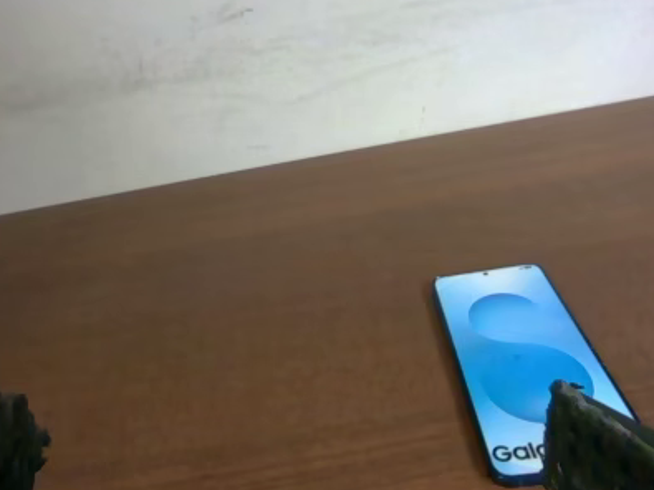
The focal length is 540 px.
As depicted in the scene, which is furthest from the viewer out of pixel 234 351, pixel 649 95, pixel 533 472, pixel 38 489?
pixel 649 95

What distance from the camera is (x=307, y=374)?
1.120 ft

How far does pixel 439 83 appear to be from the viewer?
59.5cm

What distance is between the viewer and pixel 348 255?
447mm

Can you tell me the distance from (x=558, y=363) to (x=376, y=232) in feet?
0.649

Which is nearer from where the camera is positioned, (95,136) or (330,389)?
(330,389)

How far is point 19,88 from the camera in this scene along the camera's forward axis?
56.4 centimetres

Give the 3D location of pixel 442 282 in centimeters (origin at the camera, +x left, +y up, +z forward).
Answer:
(-8.1, -2.6, 38.7)

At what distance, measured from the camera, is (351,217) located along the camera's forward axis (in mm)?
496

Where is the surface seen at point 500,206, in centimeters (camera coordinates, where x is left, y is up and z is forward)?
(-15.0, 3.4, 47.5)

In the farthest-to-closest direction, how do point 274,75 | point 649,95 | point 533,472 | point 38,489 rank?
point 649,95, point 274,75, point 38,489, point 533,472

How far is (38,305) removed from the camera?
0.457 metres

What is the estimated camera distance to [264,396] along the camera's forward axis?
33.0cm

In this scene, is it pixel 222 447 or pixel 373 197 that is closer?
pixel 222 447

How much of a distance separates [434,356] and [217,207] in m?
0.306

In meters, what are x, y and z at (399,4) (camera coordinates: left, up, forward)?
(-0.074, 0.248, 0.550)

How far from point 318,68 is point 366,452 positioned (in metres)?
0.418

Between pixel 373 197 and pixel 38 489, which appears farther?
pixel 373 197

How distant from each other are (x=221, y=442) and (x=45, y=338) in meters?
0.198

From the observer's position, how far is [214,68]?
22.40 inches

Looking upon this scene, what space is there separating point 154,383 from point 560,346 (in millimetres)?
254

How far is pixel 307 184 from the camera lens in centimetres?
57.1

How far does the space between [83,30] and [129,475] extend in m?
0.452
